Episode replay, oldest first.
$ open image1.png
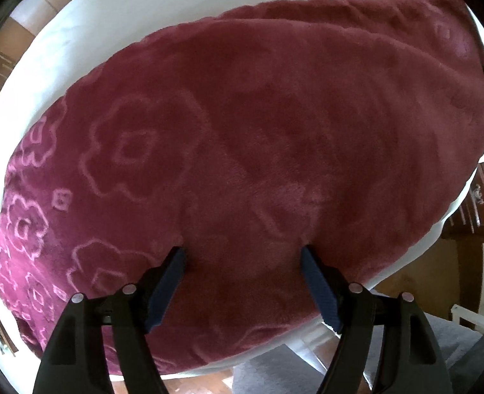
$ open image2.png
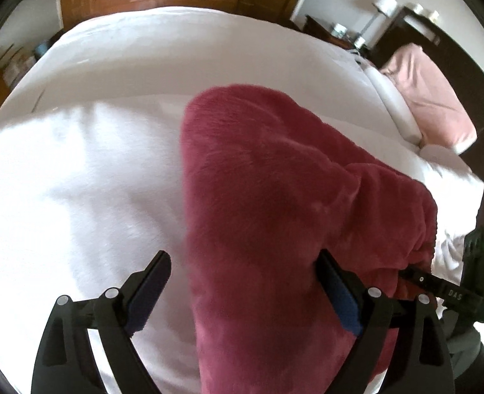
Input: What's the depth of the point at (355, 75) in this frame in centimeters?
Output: 71.7 centimeters.
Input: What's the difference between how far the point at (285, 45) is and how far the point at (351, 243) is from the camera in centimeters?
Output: 51.3 centimeters.
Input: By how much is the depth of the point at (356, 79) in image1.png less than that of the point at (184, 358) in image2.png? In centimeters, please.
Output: 3.0 centimeters.
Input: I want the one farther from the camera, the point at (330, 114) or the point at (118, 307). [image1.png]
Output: The point at (330, 114).
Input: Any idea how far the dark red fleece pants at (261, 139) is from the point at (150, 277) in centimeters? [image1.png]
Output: 10.1 centimeters.
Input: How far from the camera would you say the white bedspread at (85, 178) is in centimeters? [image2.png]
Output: 16.0 centimeters.
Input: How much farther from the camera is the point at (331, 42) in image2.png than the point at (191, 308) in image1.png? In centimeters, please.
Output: 78.3 centimeters.
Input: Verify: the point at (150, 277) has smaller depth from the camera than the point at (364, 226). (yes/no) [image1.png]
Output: Yes.
